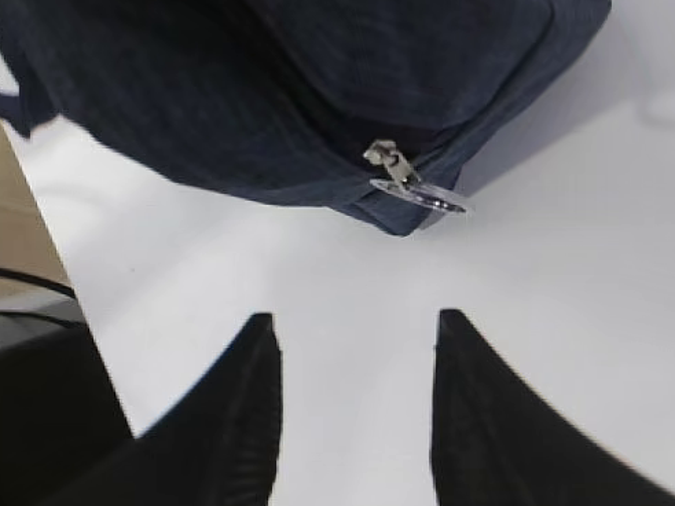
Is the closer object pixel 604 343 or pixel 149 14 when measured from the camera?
pixel 149 14

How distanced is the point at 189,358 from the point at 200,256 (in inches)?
1.98

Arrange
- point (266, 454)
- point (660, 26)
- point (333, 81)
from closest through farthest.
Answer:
point (266, 454), point (333, 81), point (660, 26)

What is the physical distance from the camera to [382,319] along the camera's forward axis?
1.001 feet

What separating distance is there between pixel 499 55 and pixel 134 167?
0.244 meters

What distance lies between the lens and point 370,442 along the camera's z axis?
0.303 meters

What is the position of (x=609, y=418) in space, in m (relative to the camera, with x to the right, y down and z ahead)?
(0.107, 0.065, 0.268)

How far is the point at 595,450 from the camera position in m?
0.078

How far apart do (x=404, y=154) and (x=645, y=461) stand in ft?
0.580

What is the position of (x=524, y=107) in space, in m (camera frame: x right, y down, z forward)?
(0.073, -0.057, 0.260)

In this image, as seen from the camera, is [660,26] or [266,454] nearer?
[266,454]

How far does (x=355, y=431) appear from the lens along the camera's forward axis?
1.003 feet

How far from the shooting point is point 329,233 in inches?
12.50

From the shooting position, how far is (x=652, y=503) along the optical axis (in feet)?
0.217

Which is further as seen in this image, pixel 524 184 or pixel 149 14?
pixel 524 184

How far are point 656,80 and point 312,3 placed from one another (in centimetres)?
19.2

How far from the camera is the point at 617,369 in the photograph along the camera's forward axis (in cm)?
26.8

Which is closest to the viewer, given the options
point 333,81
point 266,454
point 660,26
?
point 266,454

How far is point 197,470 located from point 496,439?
0.034 metres

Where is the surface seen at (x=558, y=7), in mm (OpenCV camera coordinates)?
(62, -69, 185)

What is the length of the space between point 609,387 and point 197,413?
224 mm

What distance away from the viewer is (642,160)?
26.9 centimetres

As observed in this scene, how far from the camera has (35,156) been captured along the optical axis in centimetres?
38.8
